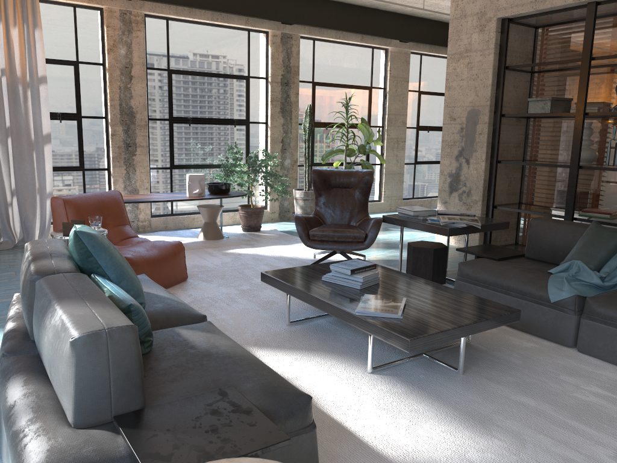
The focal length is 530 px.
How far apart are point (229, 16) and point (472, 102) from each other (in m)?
3.35

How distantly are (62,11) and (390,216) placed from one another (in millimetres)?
4417

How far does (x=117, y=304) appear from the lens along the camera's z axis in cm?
224

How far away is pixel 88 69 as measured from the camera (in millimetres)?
6318

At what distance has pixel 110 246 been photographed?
8.78 ft

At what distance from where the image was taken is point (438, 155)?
985 cm

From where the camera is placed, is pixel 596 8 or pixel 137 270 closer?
pixel 137 270

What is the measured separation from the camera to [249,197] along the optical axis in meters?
7.05

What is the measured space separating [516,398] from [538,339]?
0.96 meters

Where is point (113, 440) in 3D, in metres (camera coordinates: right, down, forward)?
(-0.59, 0.64, 1.63)

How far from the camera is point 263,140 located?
25.5 feet

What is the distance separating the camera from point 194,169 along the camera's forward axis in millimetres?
7259

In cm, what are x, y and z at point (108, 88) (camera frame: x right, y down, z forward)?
(-239, -171, 640)

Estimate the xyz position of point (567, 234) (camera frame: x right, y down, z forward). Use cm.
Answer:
(191, 2, 392)

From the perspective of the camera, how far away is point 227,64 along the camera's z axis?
23.9ft

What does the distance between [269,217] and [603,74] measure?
4584 mm

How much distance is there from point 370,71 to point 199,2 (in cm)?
311

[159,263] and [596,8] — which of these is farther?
[596,8]

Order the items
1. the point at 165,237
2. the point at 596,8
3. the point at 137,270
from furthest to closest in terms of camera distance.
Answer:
the point at 165,237
the point at 596,8
the point at 137,270

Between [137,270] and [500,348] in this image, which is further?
[137,270]

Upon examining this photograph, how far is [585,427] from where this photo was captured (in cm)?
245

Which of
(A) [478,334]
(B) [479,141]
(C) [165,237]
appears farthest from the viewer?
(C) [165,237]

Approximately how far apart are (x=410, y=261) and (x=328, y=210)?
45.5 inches
